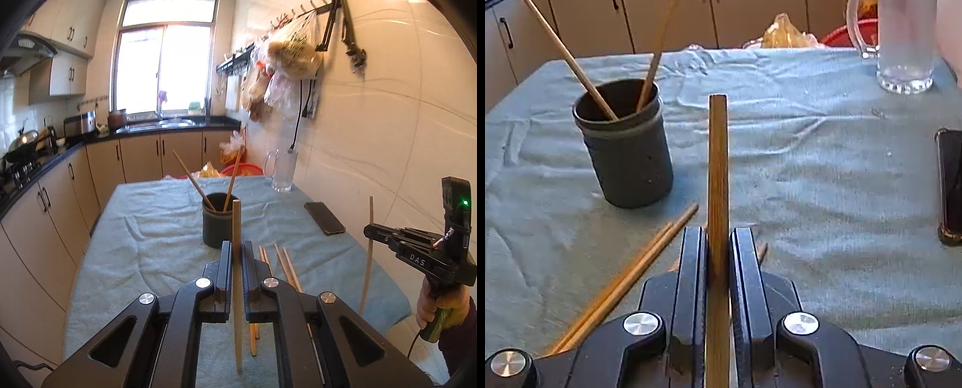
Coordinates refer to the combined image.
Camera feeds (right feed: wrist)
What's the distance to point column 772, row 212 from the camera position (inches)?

15.1 in

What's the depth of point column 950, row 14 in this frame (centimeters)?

78.1 cm

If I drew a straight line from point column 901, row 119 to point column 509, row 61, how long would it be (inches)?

57.3 in

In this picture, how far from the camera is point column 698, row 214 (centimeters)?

39.4 cm

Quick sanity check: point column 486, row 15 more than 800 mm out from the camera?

yes

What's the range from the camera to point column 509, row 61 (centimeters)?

141.7 cm

